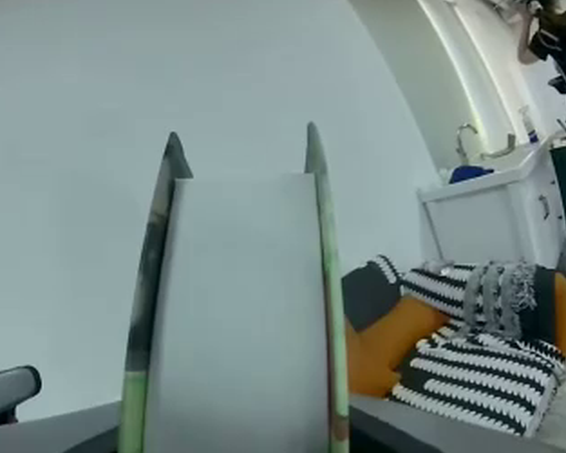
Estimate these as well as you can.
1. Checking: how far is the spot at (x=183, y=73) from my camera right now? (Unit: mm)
approximately 885 mm
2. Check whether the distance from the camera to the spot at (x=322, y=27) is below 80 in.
yes
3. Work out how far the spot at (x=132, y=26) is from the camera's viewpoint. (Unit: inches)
approximately 32.5 in
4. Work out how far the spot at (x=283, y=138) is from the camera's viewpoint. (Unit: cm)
approximately 101.7 cm
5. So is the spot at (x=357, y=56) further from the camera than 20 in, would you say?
yes
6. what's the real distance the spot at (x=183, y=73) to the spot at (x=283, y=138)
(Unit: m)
approximately 0.433 m
